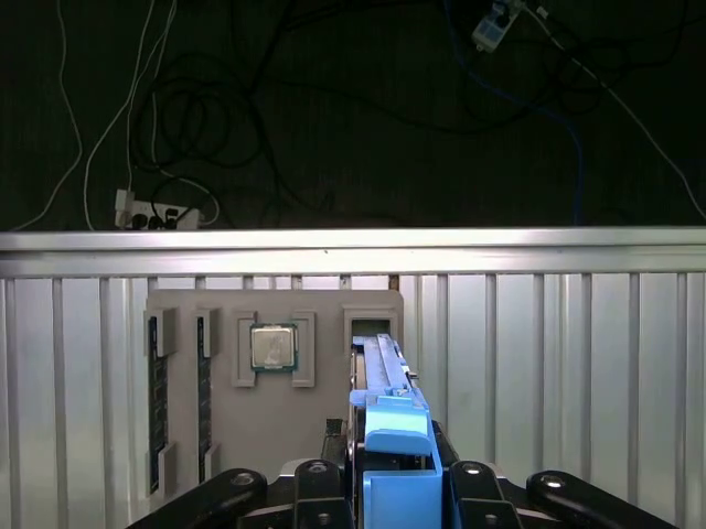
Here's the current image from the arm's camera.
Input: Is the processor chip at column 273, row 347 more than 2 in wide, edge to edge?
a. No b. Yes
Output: a.
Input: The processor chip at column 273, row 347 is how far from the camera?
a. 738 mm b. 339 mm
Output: b.
